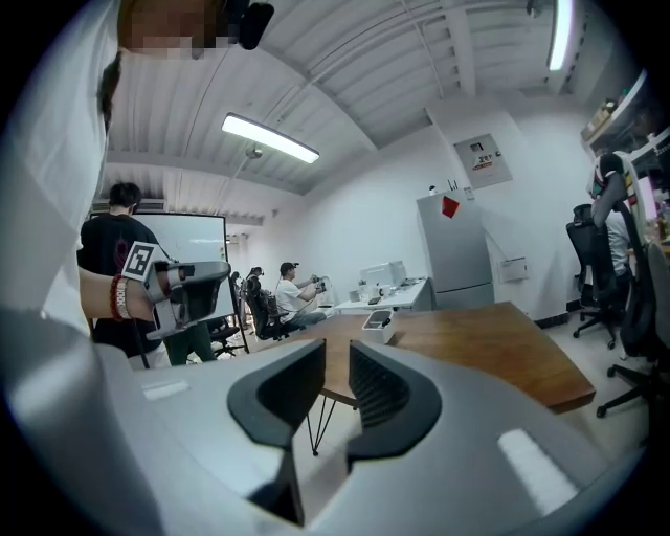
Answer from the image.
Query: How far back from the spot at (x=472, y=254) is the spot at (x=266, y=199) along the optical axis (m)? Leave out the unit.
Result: 2.24
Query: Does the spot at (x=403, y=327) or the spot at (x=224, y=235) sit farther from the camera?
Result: spot at (x=224, y=235)
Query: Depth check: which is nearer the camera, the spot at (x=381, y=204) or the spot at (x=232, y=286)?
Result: spot at (x=232, y=286)
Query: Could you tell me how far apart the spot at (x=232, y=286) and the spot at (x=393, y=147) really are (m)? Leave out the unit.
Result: 2.66
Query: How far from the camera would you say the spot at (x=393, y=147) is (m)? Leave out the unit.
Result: 1.92
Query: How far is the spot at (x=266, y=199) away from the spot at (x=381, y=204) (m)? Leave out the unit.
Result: 2.64
